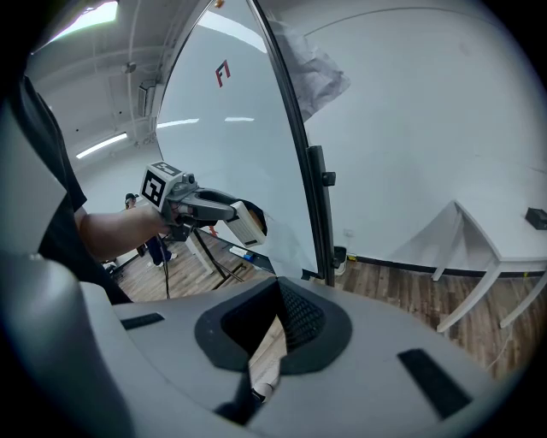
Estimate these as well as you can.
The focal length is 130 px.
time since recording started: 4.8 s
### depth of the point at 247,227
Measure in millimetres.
approximately 259 mm

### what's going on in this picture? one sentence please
it's a fisheye view from a gripper in a white-walled room, with a person's arm by another handheld gripper in front of a big whiteboard-like panel.

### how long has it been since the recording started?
it's been 4.8 seconds since the recording started.

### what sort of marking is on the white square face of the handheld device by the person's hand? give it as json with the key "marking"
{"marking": "black and white square code-like pattern"}

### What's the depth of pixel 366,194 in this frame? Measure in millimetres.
approximately 896 mm

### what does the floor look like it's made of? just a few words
wood or wood-look planks

